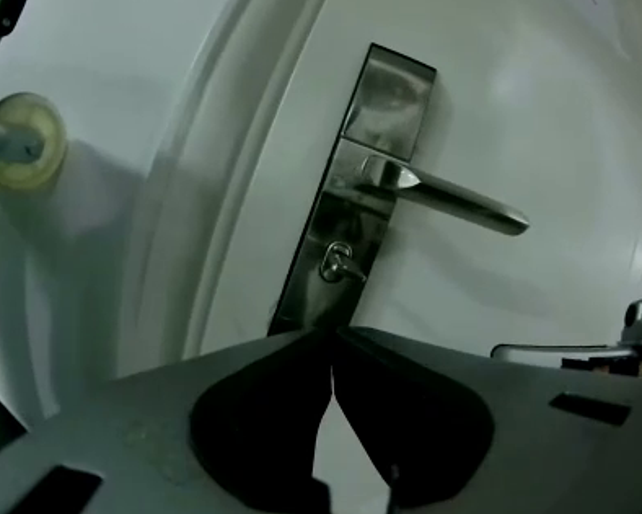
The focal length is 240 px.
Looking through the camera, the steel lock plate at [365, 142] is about 18.6cm away.
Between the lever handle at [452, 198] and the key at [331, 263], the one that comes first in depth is the lever handle.
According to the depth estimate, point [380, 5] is 16.2cm from the camera.
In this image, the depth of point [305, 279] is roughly 21.4cm.
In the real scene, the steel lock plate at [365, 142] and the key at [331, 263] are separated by 10.6cm, point to point.
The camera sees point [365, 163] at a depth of 18.7cm.
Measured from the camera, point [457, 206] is 14.7cm away.
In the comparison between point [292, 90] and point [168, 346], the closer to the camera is point [292, 90].
